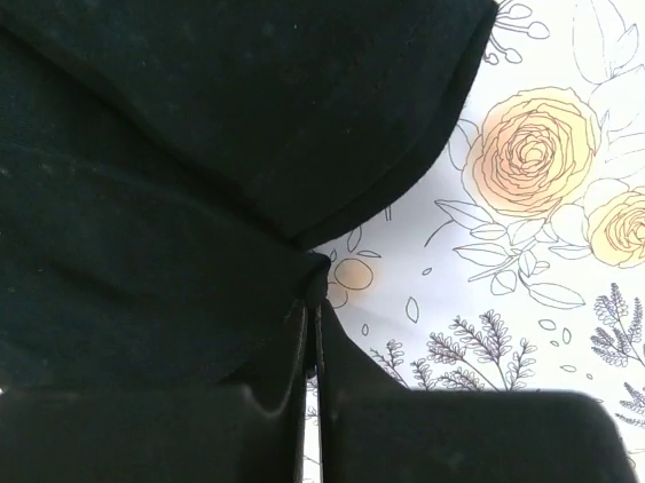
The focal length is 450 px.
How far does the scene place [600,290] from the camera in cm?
14.9

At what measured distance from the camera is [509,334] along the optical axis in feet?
0.511

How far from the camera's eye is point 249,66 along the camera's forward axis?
0.390ft

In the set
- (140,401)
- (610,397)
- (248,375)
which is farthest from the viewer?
(610,397)

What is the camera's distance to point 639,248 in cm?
14.4

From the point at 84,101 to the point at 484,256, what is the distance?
131 millimetres

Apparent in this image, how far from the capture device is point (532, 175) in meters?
0.135

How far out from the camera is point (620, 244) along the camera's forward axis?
14.3 cm

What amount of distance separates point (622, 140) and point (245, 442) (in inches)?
5.53

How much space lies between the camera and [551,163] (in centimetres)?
13.4

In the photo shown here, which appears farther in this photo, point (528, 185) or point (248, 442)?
point (528, 185)

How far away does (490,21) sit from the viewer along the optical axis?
4.69 inches

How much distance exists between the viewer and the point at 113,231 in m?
0.140

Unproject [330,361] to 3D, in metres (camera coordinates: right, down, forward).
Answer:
(0.002, 0.025, 0.092)

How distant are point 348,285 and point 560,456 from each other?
119mm

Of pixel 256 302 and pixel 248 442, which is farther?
pixel 256 302

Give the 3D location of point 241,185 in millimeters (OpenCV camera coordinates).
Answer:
(-24, -17, 135)

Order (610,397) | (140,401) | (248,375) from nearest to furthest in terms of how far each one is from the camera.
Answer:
1. (140,401)
2. (248,375)
3. (610,397)

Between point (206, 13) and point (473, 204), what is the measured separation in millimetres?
92

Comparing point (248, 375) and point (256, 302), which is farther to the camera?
point (256, 302)

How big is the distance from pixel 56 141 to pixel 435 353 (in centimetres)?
14.0

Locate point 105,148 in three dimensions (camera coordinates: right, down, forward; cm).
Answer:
(-6.5, -2.8, 13.5)

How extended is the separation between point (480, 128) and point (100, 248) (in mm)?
121
